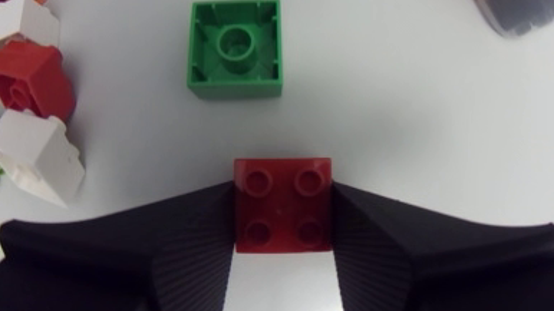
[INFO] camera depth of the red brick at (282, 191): 99 millimeters
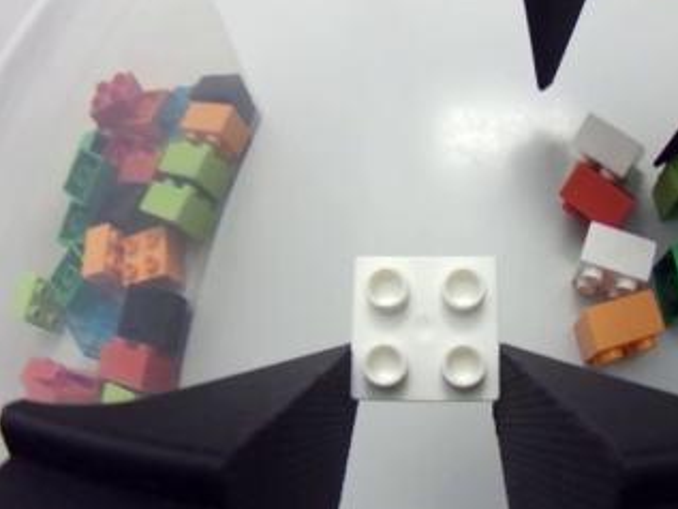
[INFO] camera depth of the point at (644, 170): 219 millimeters
